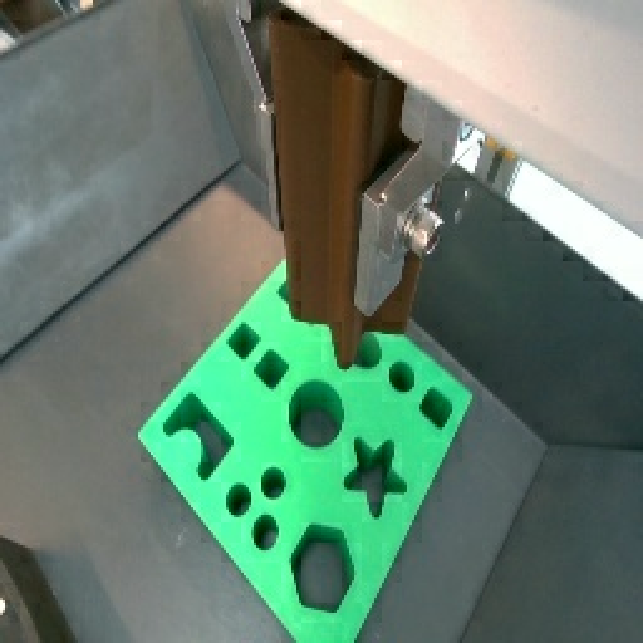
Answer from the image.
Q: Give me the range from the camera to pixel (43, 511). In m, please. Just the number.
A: 0.378
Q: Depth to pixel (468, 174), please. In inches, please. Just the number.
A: 14.7
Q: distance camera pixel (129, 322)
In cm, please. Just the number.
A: 47.0
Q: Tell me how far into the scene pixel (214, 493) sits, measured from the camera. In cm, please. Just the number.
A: 34.1
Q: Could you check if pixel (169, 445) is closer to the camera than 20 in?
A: Yes
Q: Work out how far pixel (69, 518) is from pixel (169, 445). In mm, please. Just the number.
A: 122
